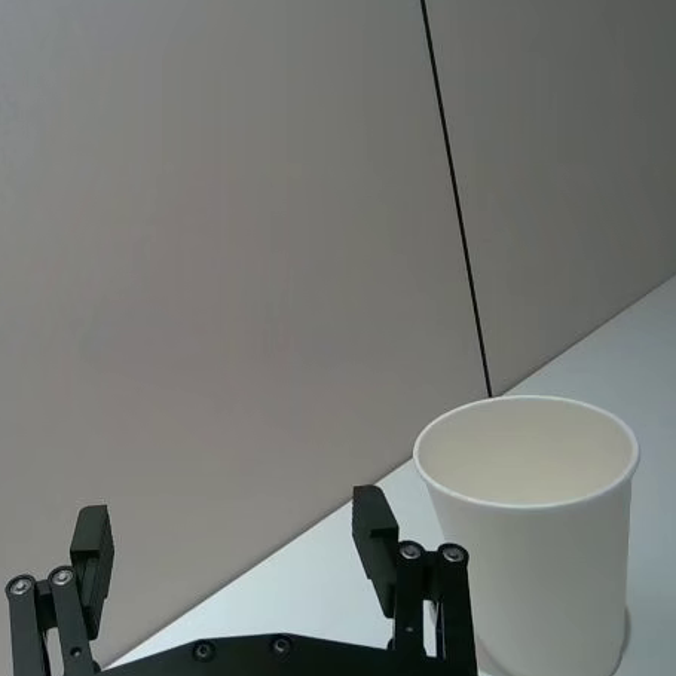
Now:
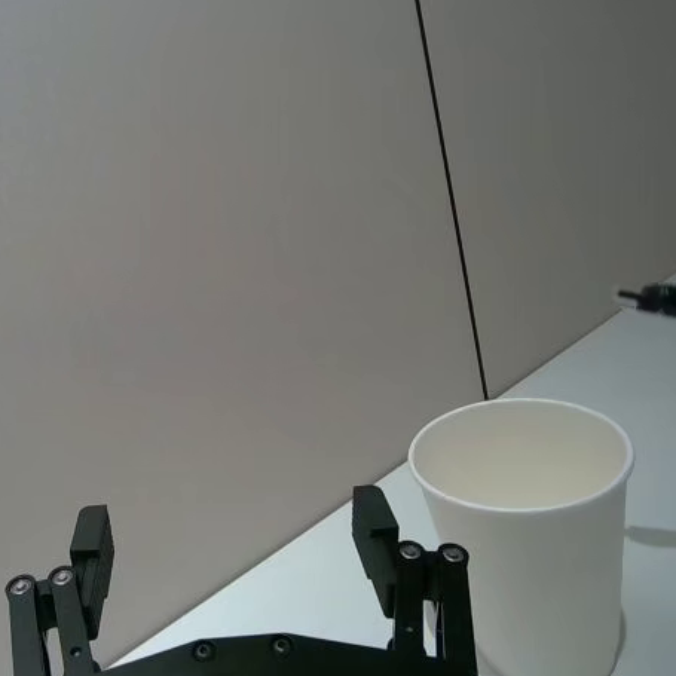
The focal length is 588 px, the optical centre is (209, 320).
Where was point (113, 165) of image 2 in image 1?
[118, 162]
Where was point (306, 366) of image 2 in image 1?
[310, 363]
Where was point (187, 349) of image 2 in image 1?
[192, 346]
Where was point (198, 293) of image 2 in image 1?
[202, 290]
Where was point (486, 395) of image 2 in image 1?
[490, 393]
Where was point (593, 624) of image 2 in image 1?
[597, 621]
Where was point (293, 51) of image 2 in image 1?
[298, 49]
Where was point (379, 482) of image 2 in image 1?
[381, 481]
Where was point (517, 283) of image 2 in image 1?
[521, 281]
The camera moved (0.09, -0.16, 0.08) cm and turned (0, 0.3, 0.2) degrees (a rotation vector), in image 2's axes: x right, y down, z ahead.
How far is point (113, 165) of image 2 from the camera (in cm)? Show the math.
Match in image 1: (118, 162)
Lens distortion: small
With the camera's turn undone = (118, 162) rotated by (0, -0.3, -0.2) degrees = (114, 162)
Disparity in y = 162 − 165 = -3 px, too small to triangulate
Depth ≈ 31.8 cm
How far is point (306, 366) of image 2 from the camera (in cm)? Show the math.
Match in image 1: (310, 363)
Lens distortion: small
With the camera's turn undone = (310, 363) rotated by (0, -0.3, -0.2) degrees = (307, 363)
Disparity in y = 363 − 366 = -3 px, too small to triangulate
Depth ≈ 39.8 cm
